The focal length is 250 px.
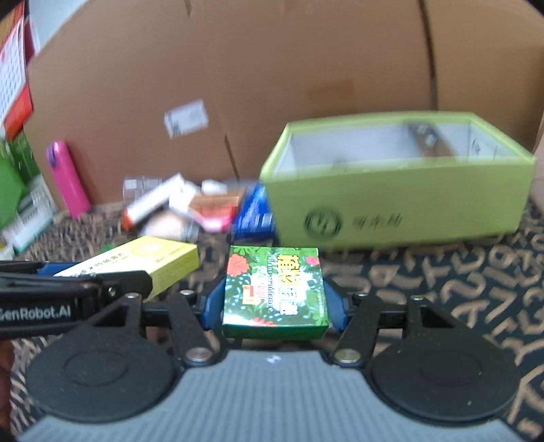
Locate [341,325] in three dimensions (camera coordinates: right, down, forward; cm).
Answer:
(2.7, 4.1, 8.9)

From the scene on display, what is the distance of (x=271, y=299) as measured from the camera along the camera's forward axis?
0.378 ft

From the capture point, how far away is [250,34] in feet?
0.937

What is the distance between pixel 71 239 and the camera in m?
0.409

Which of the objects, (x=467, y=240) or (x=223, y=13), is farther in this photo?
(x=223, y=13)

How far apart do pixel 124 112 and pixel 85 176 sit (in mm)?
232

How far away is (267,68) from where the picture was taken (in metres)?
0.314

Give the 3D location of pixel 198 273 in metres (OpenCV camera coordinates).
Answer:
(-0.079, 0.059, 0.258)

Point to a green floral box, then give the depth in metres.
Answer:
(274, 289), 0.119 metres

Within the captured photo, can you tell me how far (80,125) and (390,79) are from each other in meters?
0.606

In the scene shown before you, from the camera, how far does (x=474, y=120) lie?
0.819 ft

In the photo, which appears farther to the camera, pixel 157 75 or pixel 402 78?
pixel 157 75

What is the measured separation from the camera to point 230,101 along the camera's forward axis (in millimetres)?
351

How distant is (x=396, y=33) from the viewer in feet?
0.807

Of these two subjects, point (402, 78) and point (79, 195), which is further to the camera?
point (79, 195)

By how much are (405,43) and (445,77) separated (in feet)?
0.250

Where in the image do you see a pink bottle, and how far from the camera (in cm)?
(68, 180), 45.4 cm

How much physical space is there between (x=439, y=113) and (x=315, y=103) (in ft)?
0.640

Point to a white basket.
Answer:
(30, 214)

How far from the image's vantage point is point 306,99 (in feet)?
1.091
